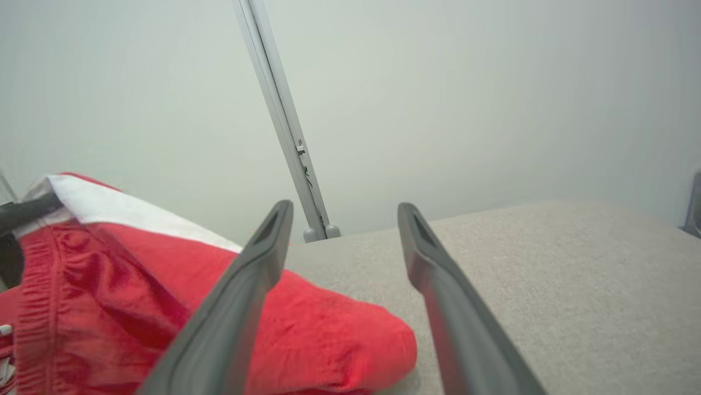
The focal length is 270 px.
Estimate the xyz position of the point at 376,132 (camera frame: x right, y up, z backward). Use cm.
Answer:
(6.8, 15.6, -67.1)

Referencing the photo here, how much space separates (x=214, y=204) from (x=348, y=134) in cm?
45.1

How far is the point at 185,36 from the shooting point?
0.625 metres

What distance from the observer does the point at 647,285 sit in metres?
0.236

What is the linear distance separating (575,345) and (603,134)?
0.648m

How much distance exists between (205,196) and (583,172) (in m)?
1.022

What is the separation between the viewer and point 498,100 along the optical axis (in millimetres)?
615

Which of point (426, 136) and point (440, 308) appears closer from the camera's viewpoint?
point (440, 308)

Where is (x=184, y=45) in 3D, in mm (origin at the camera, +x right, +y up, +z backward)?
(-398, 361, -633)

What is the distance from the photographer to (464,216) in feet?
1.446

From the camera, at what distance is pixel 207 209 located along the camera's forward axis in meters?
0.798

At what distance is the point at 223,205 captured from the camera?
79.0 centimetres

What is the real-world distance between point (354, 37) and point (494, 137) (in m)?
0.407

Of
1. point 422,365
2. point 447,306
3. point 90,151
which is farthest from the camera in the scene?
point 90,151

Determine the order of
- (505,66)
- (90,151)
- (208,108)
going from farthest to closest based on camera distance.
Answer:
(90,151) → (208,108) → (505,66)

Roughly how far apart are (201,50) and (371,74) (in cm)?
41.2

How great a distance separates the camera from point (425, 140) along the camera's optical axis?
0.667 meters

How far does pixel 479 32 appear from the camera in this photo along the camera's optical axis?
22.35 inches

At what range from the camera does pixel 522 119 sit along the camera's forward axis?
24.59 inches

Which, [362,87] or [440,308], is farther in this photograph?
[362,87]

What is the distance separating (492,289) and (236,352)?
0.286m

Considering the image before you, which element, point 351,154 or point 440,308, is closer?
point 440,308

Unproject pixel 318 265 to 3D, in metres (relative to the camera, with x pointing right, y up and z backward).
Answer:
(-0.046, -0.105, -0.395)
